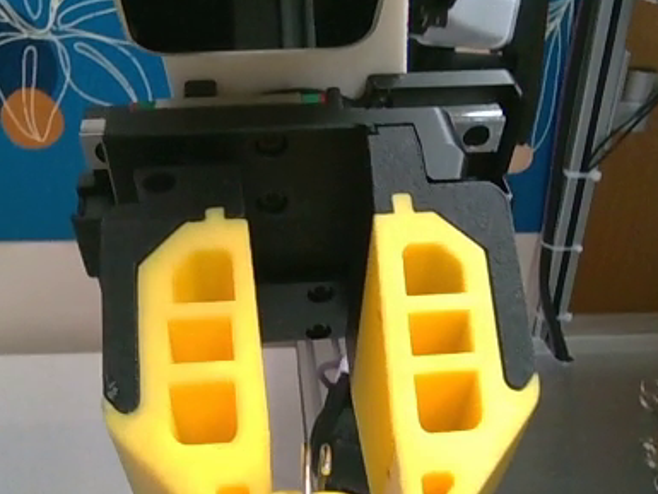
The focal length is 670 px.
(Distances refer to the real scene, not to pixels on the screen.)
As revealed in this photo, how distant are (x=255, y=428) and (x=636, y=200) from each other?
38.99 inches

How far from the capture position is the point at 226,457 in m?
0.10

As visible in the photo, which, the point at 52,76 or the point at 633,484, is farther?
the point at 52,76

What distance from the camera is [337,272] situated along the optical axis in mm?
162

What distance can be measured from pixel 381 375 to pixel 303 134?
0.168 feet

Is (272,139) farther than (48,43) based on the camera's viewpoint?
No

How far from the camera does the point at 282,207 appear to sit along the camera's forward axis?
0.15 m

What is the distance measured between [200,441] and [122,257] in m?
0.04

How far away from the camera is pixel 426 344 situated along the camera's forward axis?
12.2 cm

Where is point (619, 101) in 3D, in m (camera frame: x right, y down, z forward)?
(0.291, -0.145, 0.692)

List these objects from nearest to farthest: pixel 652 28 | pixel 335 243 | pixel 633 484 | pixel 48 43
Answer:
pixel 335 243 → pixel 633 484 → pixel 48 43 → pixel 652 28

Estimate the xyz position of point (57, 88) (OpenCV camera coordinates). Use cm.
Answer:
(-26.7, -15.6, 65.3)

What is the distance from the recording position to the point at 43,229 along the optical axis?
70.9cm

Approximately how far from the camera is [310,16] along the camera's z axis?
0.12 metres

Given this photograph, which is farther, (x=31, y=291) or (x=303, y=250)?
(x=31, y=291)

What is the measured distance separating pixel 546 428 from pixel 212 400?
1.975 ft

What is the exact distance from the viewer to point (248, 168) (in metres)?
0.14

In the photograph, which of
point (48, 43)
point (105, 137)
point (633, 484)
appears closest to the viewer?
point (105, 137)

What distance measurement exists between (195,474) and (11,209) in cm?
67.9

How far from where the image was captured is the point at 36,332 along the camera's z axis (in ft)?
2.48

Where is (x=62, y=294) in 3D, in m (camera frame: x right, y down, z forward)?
(-0.300, 0.054, 0.741)

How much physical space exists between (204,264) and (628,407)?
0.66m

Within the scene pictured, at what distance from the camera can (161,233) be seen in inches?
4.90
